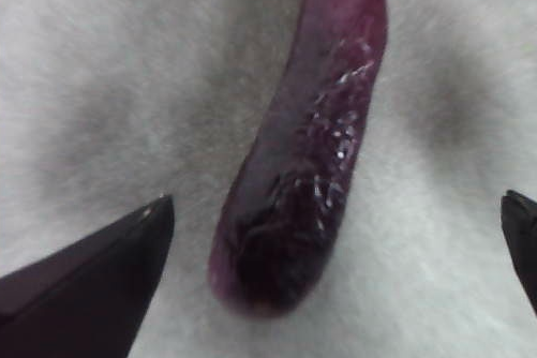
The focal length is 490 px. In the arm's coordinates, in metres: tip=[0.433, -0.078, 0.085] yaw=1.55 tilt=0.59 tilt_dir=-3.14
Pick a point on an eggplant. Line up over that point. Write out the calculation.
Eggplant: pixel (311, 132)
Spot straight below the gripper: (341, 213)
Gap right in the picture ≈ -0.010 m
Gap up in the picture ≈ 0.027 m
Picture right, in the arm's axes = (cos(yaw), sin(yaw)) = (cos(1.55), sin(1.55)) = (0.021, 1.000)
Picture up, in the arm's axes = (-sin(yaw), cos(yaw)) = (-1.000, 0.021)
Move = gap right × picture right + gap up × picture up = -0.010 × (0.021, 1.000) + 0.027 × (-1.000, 0.021) = (-0.027, -0.009) m
Goal = tip + move = (0.433, -0.078) + (-0.027, -0.009) = (0.406, -0.087) m
Length of the move = √((-0.027)² + (-0.009)²) = 0.028 m
Lined up already (within 0.02 m)? 0.028 ≥ 0.02, so no
